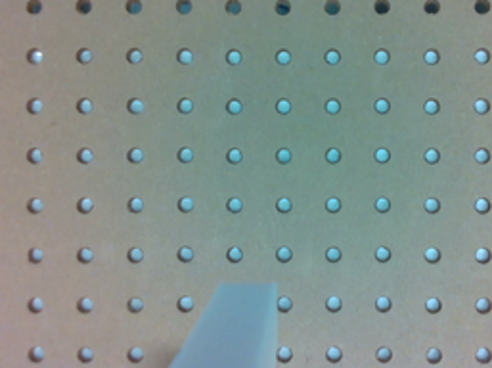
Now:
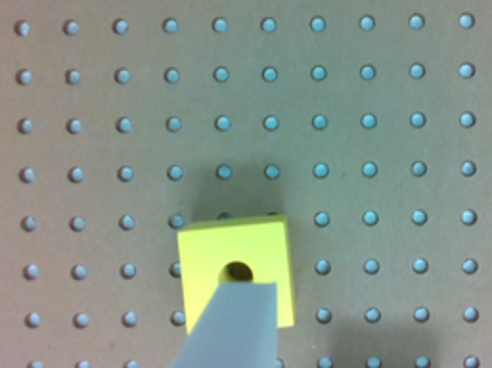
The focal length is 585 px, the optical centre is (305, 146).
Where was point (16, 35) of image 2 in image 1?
out of view
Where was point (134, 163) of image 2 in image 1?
[95, 344]
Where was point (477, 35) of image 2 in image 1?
[443, 220]
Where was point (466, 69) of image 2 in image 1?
[432, 253]
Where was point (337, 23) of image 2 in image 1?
[303, 206]
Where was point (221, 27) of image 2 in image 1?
[187, 207]
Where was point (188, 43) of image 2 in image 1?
[153, 223]
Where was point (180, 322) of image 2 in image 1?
out of view
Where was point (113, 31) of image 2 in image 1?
[78, 210]
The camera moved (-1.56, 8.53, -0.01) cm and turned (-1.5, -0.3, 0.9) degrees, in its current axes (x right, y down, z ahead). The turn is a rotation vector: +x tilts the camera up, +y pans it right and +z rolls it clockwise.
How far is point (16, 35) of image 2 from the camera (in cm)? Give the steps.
Match in image 1: out of view, so can't triangulate
Depth by eye ≈ 30.3 cm
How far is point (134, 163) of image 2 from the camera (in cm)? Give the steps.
Match in image 1: (95, 344)
Lens distortion: small
Corrected for the turn = (95, 344) rotated by (1.5, 0.3, -0.9) degrees = (103, 330)
Disparity in y = 330 - 163 = 167 px
Pixels from centre = 330 - 146 = 184 px
Depth = (focal length × move down - pixels from centre × move ahead) / disparity = (585 × 8.53 - 184 × (-0.01)) / 167 = (4990.05 - (-1.84)) / 167 = 4991.89 / 167 = 29.9 cm
